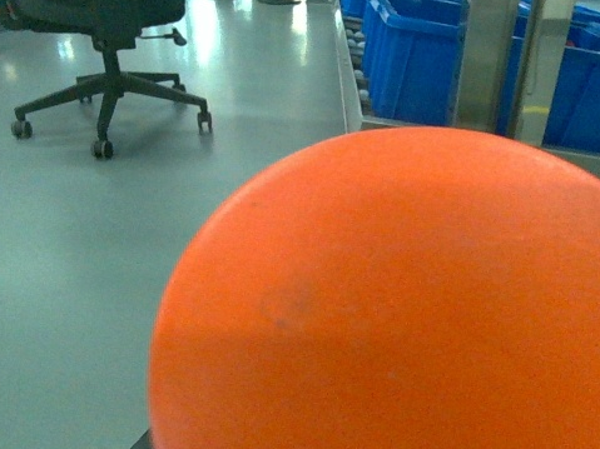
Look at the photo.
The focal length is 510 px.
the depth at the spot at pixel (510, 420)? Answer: 6.2 centimeters
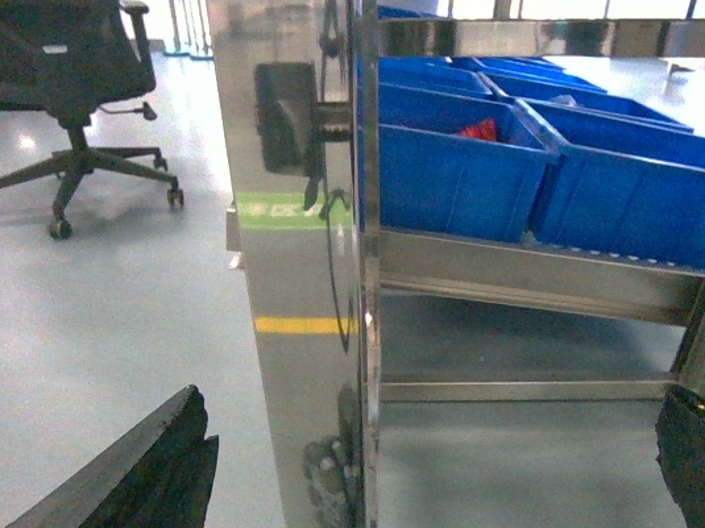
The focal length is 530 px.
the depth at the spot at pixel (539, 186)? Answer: 89.0 centimeters
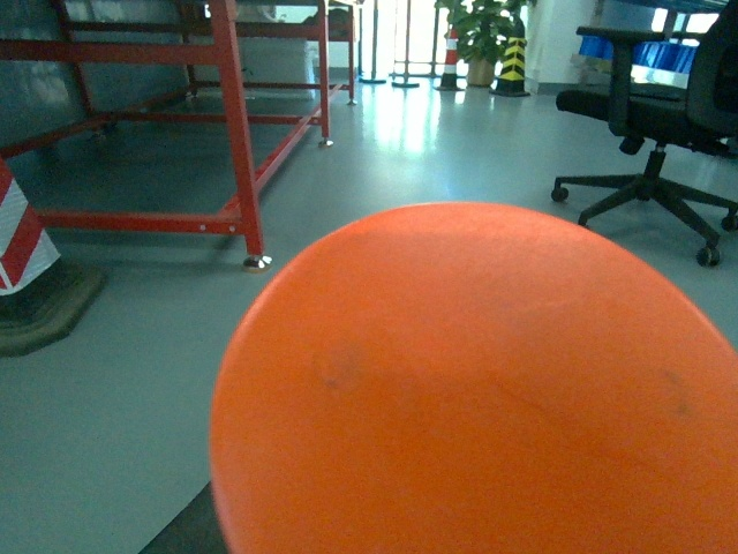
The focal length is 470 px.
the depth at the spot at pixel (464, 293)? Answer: 9.9 centimeters
